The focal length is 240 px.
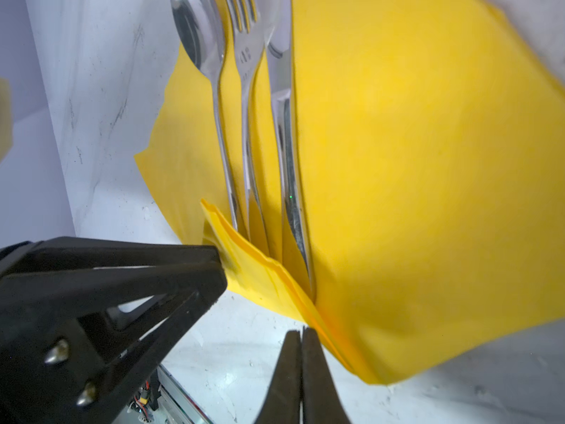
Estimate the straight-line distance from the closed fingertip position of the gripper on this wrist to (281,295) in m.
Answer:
0.03

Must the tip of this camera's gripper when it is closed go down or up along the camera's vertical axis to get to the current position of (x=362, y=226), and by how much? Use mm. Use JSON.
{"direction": "up", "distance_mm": 43}

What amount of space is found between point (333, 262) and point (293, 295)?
24 millimetres

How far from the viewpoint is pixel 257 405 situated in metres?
0.17

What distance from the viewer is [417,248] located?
79 mm

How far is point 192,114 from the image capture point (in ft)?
0.51

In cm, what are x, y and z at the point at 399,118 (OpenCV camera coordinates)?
(3.8, -2.8, 7.4)

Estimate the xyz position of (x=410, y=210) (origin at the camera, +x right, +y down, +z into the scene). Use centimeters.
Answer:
(4.3, -0.1, 7.8)

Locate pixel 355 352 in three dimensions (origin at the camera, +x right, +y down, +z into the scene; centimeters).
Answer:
(3.2, 5.7, 10.4)

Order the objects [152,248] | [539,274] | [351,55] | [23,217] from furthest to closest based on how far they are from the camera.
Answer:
[23,217]
[152,248]
[351,55]
[539,274]

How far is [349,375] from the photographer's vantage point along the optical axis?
0.374 ft

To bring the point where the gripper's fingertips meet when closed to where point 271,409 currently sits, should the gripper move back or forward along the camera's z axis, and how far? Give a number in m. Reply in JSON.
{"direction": "back", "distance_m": 0.035}

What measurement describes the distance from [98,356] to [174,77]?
0.504 ft

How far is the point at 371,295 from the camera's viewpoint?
9.5cm

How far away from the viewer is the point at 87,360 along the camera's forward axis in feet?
0.34

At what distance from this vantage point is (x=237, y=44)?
0.394ft

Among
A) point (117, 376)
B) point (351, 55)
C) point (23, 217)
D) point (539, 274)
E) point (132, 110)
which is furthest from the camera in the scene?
point (23, 217)

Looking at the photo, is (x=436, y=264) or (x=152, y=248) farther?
(x=152, y=248)

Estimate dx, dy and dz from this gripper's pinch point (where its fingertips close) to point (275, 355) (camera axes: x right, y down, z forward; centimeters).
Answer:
(-0.9, 3.4, 5.2)

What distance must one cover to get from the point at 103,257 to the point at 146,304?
0.03m

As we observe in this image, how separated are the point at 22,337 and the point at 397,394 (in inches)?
5.37

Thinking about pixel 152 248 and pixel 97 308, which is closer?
pixel 97 308

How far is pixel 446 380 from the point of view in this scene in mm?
84

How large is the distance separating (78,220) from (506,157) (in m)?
0.62

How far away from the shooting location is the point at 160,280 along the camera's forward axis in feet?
0.35

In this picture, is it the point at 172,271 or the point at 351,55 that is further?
the point at 172,271

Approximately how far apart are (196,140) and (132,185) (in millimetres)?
143
